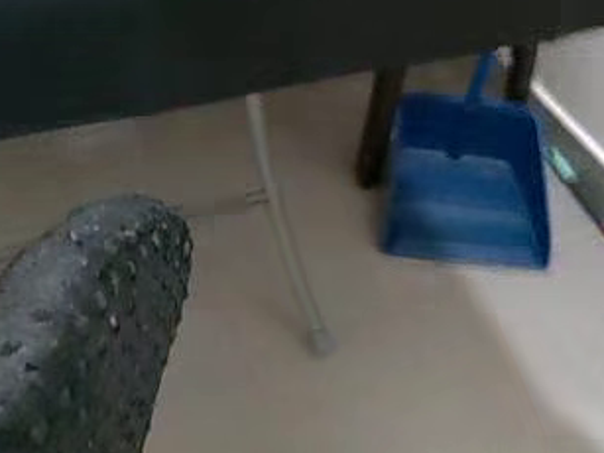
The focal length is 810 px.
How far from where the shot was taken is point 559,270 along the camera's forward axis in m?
1.062

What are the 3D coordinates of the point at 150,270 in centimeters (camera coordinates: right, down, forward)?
(-1.6, 0.5, 8.8)

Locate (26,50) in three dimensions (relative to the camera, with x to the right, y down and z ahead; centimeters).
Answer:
(-10.4, -6.7, 31.0)

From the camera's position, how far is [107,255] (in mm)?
80

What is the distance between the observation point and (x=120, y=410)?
0.251 feet

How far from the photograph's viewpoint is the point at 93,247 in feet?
0.262

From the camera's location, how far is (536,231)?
3.471 feet

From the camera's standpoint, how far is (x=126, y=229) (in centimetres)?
8.5

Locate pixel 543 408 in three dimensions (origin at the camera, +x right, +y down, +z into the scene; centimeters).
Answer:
(28.3, 21.2, 93.5)

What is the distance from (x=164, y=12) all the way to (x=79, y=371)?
0.270 meters

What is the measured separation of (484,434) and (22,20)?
0.751 meters

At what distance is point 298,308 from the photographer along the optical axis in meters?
0.979

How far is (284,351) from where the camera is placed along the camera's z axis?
0.946m

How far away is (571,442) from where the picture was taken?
3.005 feet
